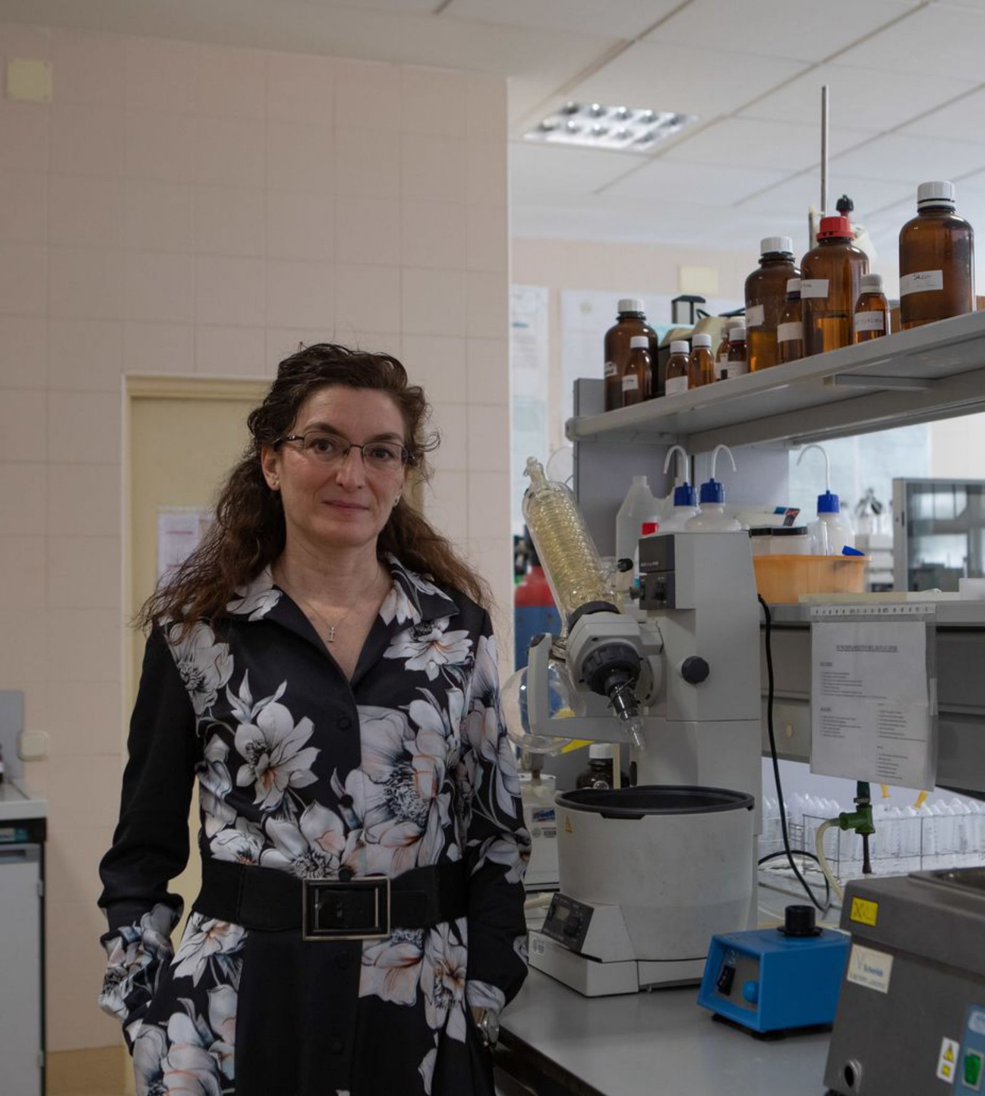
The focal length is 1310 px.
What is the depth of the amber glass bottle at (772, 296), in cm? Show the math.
Edges: (780, 237), (750, 372)
True span ≈ 22.0 cm
Span in the image = √((780 − 750)² + (372 − 237)²) = 138 px
Distance = focal length × true span / span in the image = 1310 × 22.0 / 138 = 208.8 cm
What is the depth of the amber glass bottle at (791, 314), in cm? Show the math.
Edges: (790, 278), (790, 362)
True span ≈ 12.5 cm
Span in the image = 362 − 278 = 84 px
Distance = focal length × true span / span in the image = 1310 × 12.5 / 84 = 194.9 cm
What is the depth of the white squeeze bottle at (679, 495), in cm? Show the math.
Edges: (678, 445), (672, 532)
True span ≈ 14.2 cm
Span in the image = √((678 − 672)² + (532 − 445)²) = 87 px
Distance = focal length × true span / span in the image = 1310 × 14.2 / 87 = 213.8 cm
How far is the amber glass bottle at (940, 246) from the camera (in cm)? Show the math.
Edges: (934, 181), (936, 322)
True span ≈ 18.5 cm
Span in the image = √((936 − 934)² + (322 − 181)²) = 141 px
Distance = focal length × true span / span in the image = 1310 × 18.5 / 141 = 171.9 cm
